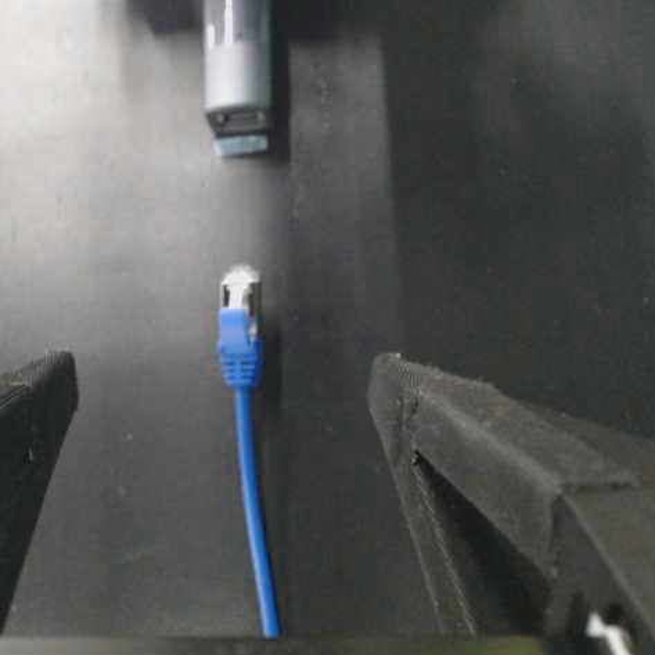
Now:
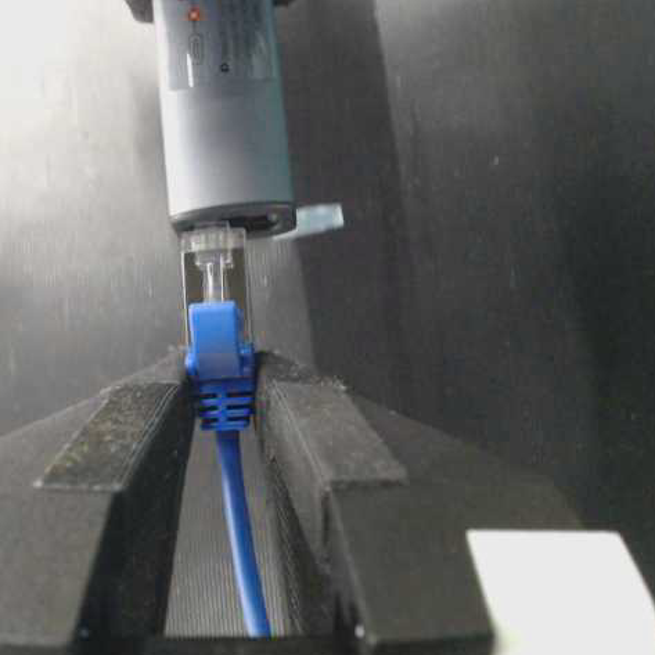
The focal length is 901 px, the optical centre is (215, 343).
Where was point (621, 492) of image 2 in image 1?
[469, 337]
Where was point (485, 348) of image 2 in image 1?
[380, 234]
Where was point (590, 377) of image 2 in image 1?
[453, 257]
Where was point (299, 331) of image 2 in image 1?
[248, 216]
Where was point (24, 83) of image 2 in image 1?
[61, 34]
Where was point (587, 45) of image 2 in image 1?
[465, 37]
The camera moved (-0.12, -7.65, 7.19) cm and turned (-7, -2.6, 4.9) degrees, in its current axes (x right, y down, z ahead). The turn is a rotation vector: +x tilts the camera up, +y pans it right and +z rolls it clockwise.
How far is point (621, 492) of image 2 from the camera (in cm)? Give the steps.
Match in image 1: (469, 337)
Lens distortion: small
Corrected for the turn = (469, 337) rotated by (7, 2.6, -4.9) degrees = (510, 201)
Disparity in y = 201 - 492 = -291 px
Pixels from centre = 201 - 343 = -142 px
Depth = (focal length * move down - pixels from centre * move ahead) / disparity = (901 * (-7.65) - (-142) * 7.19) / (-291) = (-6892.65 - (-1020.98)) / (-291) = -5871.67 / (-291) = 20.2 cm
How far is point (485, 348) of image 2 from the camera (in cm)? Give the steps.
Match in image 1: (380, 234)
Lens distortion: small
Corrected for the turn = (380, 234) rotated by (7, 2.6, -4.9) degrees = (412, 102)
Disparity in y = 102 - 348 = -246 px
Pixels from centre = 102 - 343 = -241 px
Depth = (focal length * move down - pixels from centre * move ahead) / disparity = (901 * (-7.65) - (-241) * 7.19) / (-246) = (-6892.65 - (-1732.79)) / (-246) = -5159.86 / (-246) = 21.0 cm
